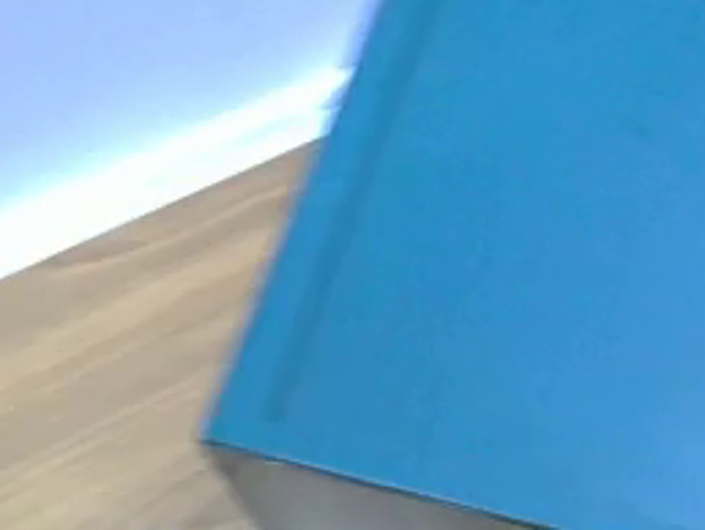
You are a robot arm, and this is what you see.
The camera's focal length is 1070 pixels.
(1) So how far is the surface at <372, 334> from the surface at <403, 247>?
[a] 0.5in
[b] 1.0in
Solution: b
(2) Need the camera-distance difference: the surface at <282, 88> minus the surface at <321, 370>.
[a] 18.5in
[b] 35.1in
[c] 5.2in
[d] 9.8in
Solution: d
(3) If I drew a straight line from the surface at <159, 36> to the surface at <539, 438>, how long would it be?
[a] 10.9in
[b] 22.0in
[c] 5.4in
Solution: a
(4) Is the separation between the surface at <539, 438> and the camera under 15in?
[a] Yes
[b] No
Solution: a
